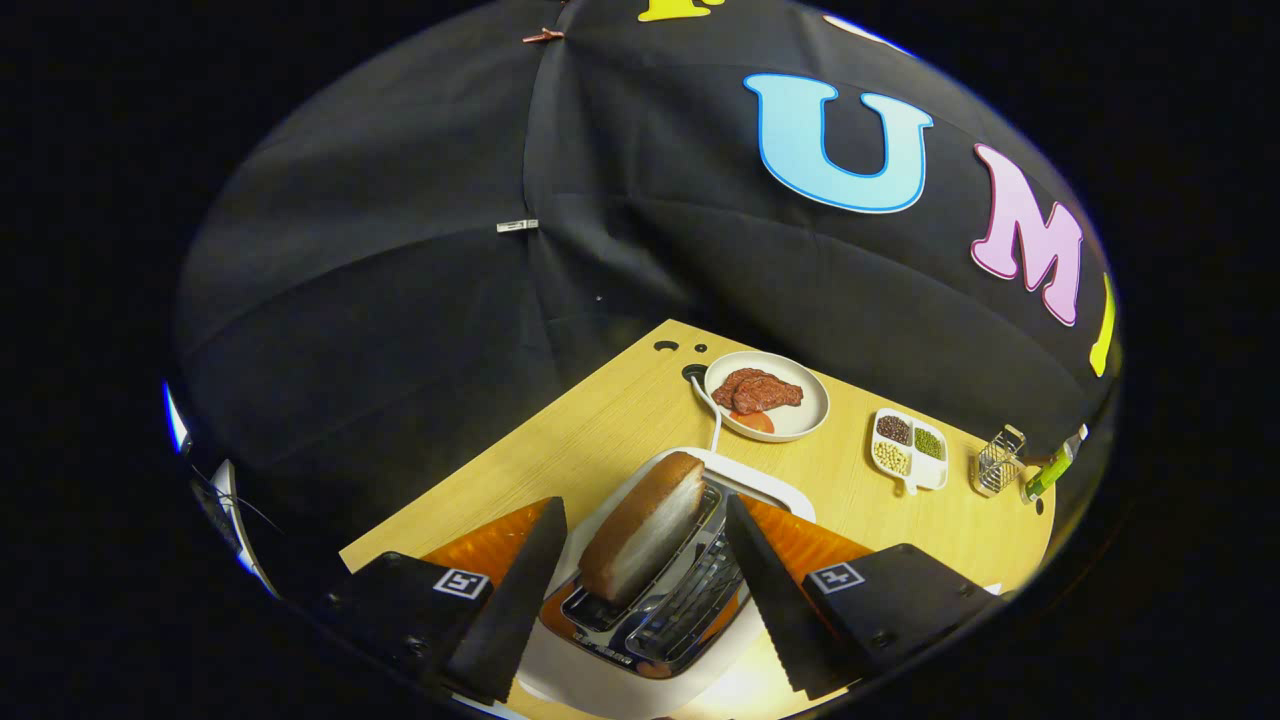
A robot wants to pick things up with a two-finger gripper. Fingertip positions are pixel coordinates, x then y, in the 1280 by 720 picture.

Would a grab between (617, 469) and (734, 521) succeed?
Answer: Yes

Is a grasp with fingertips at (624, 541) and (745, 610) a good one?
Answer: No

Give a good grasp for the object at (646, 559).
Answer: [[605, 514], [681, 552]]

